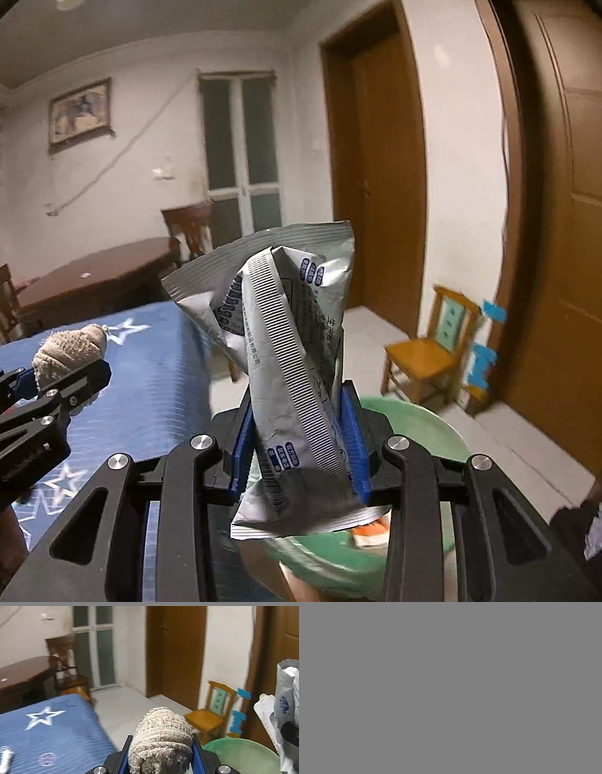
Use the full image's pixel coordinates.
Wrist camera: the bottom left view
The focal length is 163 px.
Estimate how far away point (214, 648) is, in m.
1.268
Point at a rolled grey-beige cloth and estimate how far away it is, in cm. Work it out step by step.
Location: (161, 745)
Opposite edges: (131, 743), (190, 761)
Size in pixels = sqrt((190 - 131)^2 + (761 - 743)^2) = 62 px
Physical size: about 3.8 cm
Distance = focal length * physical size / size in pixels = 163 * 3.8 / 62 = 10.0 cm
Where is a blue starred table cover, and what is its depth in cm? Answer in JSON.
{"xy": [60, 737], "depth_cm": 35.6}
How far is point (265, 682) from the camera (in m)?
1.179
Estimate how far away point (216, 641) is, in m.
1.230
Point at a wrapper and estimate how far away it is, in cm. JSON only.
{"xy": [290, 716], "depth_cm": 15.5}
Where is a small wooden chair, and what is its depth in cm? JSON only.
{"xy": [214, 711], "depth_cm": 138.7}
